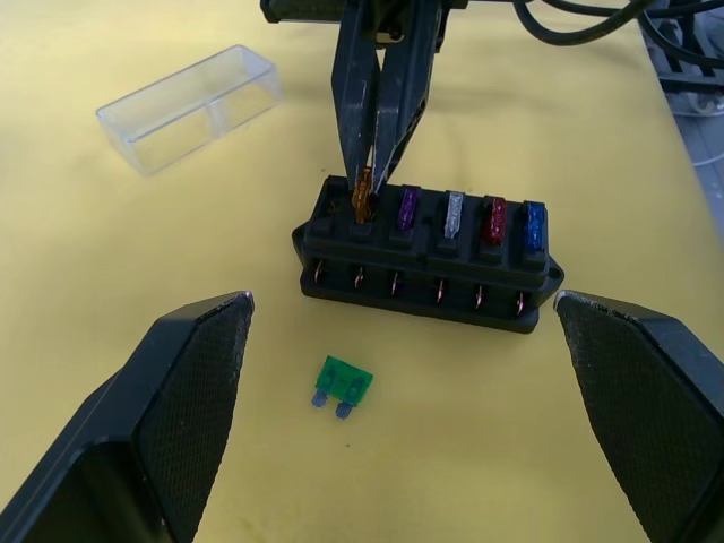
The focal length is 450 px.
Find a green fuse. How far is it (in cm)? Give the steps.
Position in the image: (343, 381)
Endpoints: (318, 379), (362, 398)
Span in the image = sqrt((362 - 318)^2 + (398 - 379)^2) = 48 px
Physical span ≈ 1.7 cm
Distance = focal length * physical span / span in the image = 450 * 1.7 / 48 = 15.9 cm
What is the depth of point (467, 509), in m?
0.14
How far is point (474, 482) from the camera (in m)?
0.15
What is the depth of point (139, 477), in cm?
5.9
